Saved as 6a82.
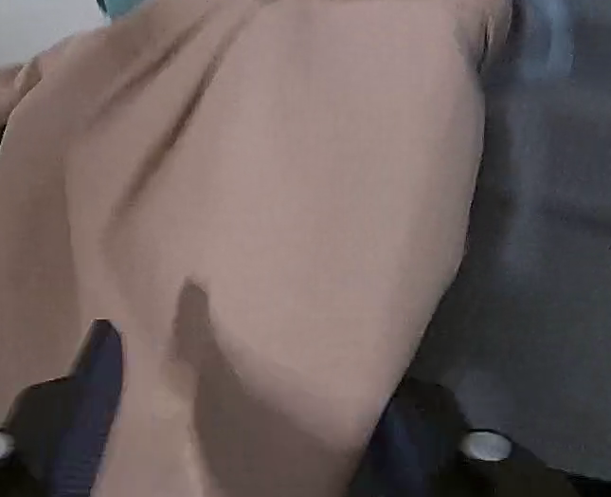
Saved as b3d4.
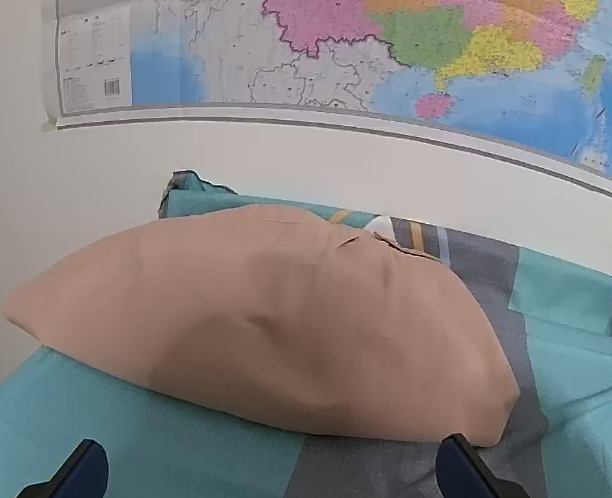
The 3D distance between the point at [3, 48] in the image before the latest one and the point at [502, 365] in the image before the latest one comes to 0.827 meters.
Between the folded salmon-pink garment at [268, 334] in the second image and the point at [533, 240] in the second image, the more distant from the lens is the point at [533, 240] in the second image.
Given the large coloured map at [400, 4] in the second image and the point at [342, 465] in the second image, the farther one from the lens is the large coloured map at [400, 4] in the second image.
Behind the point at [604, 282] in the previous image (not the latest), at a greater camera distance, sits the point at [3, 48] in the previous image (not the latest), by 0.600 meters.
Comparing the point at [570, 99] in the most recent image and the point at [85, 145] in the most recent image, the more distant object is the point at [85, 145] in the most recent image.
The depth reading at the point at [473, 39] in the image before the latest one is 0.167 meters.
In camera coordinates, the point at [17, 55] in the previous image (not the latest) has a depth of 0.720 meters.
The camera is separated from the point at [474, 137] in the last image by 0.396 meters.
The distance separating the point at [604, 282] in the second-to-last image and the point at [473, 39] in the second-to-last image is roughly 0.083 meters.
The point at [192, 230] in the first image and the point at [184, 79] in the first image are 0.063 meters apart.
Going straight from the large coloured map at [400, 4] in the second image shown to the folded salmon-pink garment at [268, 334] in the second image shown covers 0.344 meters.
